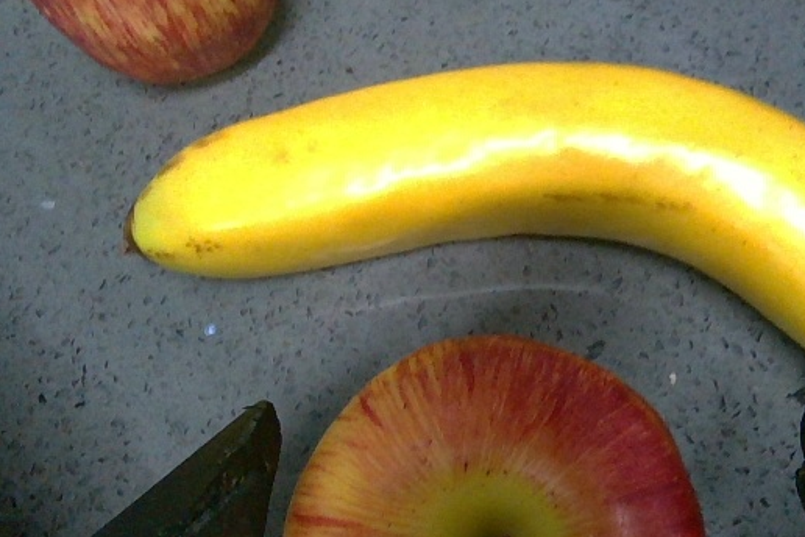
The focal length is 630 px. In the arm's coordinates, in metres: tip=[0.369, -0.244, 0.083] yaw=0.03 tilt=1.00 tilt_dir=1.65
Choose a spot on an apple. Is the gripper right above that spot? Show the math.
Apple: pixel (495, 497)
Spot straight below the gripper: (526, 411)
Offset right in the image ≈ -0.005 m
Offset up in the image ≈ -0.015 m
Image right, in the arm's axes = (cos(yaw), sin(yaw)) = (cos(0.03), sin(0.03)) = (1.000, 0.030)
Image up, in the arm's axes = (-sin(yaw), cos(yaw)) = (-0.030, 1.000)
Move = offset right × image right + offset up × image up = -0.005 × (1.000, 0.030) + (-0.015) × (-0.030, 1.000) = (-0.005, -0.015) m
Goal = tip + move = (0.369, -0.244) + (-0.005, -0.015) = (0.364, -0.259) m
Distance to move = √((-0.005)² + (-0.015)²) = 0.016 m
Lined up (within 0.02 m)? 0.016 < 0.02, so yes
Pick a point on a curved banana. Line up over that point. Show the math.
Curved banana: pixel (676, 166)
Spot straight below the gripper: (526, 411)
Offset right in the image ≈ 0.033 m
Offset up in the image ≈ 0.055 m
Image right, in the arm's axes = (cos(yaw), sin(yaw)) = (cos(0.03), sin(0.03)) = (1.000, 0.030)
Image up, in the arm's axes = (-sin(yaw), cos(yaw)) = (-0.030, 1.000)
Move = offset right × image right + offset up × image up = 0.033 × (1.000, 0.030) + 0.055 × (-0.030, 1.000) = (0.031, 0.056) m
Goal = tip + move = (0.369, -0.244) + (0.031, 0.056) = (0.400, -0.188) m
Distance to move = √(0.031² + 0.056²) = 0.064 m
Lined up already (within 0.02 m)? 0.064 ≥ 0.02, so no
